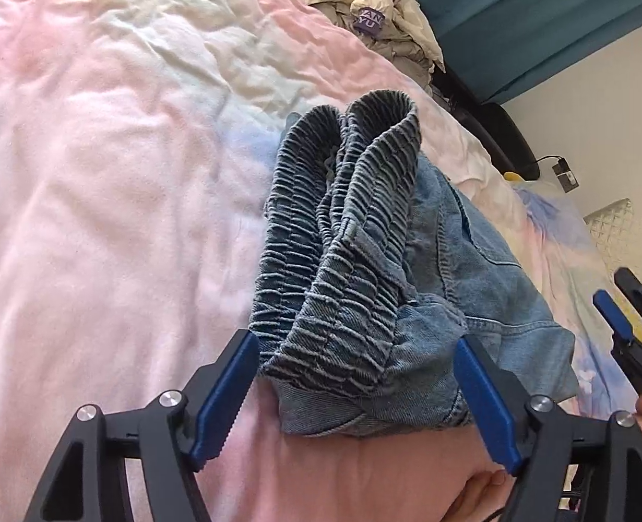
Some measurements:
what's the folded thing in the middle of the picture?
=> a folded denim garment
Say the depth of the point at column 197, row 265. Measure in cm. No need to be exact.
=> approx. 16 cm
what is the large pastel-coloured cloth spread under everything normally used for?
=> it's normally used to cover a bed.
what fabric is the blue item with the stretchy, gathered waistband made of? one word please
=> denim
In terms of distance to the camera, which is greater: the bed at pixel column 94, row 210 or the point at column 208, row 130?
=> the point at column 208, row 130
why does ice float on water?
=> ice floats because water expands as it freezes, which makes it less dense than the liquid.
